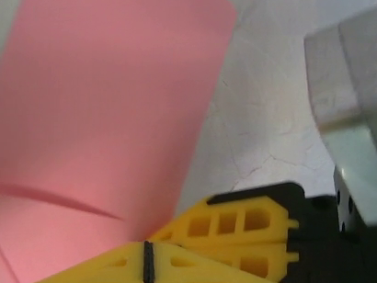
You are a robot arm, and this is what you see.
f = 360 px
Q: What's the distance from my viewpoint to the sheet at 96,96? Measure in meters.
A: 0.123
Q: farther from camera: point 135,232 or point 276,49?
A: point 276,49
Q: Identify the one closer to the camera: point 286,133 or point 12,186.
A: point 12,186
Q: So how far away from us is point 68,273 in this picture? Measure in meters.
A: 0.071
Q: Camera-to-point 47,90 range? Measure in meters.
A: 0.107
